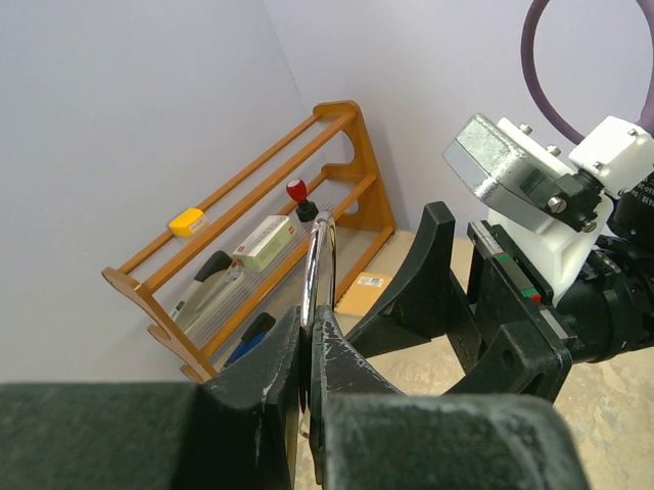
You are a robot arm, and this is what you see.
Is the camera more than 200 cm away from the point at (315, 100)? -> Nope.
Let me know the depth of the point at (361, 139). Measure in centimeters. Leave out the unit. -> 74.9
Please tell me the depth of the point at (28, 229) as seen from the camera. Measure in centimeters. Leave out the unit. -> 55.0
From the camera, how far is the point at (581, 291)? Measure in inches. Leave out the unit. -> 7.2
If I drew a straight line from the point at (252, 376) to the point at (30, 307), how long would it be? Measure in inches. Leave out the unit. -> 25.2
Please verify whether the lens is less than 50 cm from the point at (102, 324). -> Nope.
